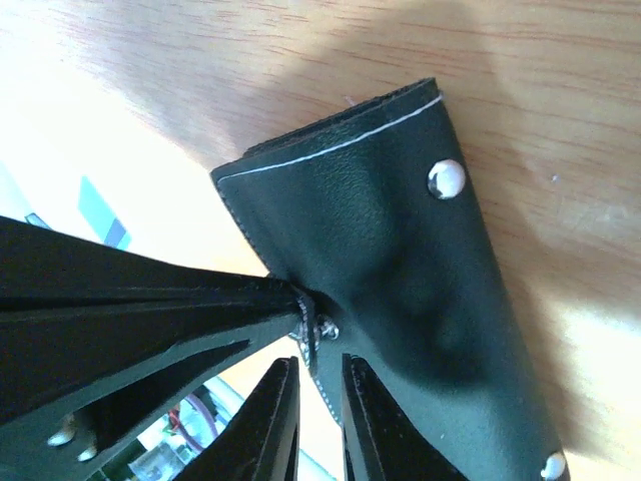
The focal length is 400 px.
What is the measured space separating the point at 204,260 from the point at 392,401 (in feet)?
0.489

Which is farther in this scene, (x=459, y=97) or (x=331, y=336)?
(x=331, y=336)

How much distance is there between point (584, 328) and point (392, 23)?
7.1cm

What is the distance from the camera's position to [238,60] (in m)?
0.104

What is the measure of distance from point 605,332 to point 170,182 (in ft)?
0.535

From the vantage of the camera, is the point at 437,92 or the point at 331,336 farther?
the point at 331,336

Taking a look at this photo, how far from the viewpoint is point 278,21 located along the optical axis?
0.088 m

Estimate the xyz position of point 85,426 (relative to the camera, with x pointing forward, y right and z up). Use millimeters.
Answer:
(99, -59, -48)

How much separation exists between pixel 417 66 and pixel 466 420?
0.077 meters

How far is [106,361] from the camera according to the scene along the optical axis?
7.8cm

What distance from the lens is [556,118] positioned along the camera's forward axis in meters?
0.063

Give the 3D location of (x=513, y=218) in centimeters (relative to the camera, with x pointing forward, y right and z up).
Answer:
(7.7, 3.9, 0.4)

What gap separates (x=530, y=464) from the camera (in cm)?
9.1

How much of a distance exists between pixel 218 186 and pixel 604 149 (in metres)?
0.094

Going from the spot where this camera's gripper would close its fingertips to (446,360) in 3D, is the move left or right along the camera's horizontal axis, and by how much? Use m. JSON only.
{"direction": "right", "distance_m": 0.026}

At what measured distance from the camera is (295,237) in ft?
0.315

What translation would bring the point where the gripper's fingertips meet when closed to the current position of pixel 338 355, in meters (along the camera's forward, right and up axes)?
(0.019, 0.005, 0.000)

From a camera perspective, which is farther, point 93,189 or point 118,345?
point 93,189

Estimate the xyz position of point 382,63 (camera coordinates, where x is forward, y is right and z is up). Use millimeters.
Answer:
(78, 13, 34)

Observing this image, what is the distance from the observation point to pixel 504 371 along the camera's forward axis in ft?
0.270

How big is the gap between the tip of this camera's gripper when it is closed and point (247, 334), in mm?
24

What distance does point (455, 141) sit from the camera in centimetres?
7.0

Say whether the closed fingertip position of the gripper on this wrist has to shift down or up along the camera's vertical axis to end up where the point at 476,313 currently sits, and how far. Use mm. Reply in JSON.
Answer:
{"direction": "up", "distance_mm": 19}

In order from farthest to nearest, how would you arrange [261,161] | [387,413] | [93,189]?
[93,189] → [261,161] → [387,413]

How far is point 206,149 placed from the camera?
0.140 m

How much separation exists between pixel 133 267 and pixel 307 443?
0.703ft

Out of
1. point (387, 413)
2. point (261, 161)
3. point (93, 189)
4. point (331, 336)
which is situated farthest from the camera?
point (93, 189)
